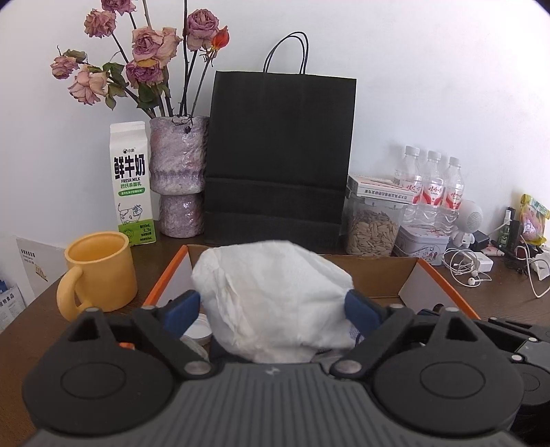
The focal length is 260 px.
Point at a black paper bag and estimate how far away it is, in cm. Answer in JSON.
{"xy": [278, 155], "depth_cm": 43.3}
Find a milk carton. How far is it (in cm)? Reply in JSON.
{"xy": [132, 186], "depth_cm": 41.0}
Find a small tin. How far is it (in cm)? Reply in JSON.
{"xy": [421, 244], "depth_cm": 44.4}
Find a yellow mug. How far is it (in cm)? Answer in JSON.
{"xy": [103, 272], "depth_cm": 25.4}
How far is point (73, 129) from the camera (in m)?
0.525
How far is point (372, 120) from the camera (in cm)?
49.4
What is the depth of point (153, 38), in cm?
26.8
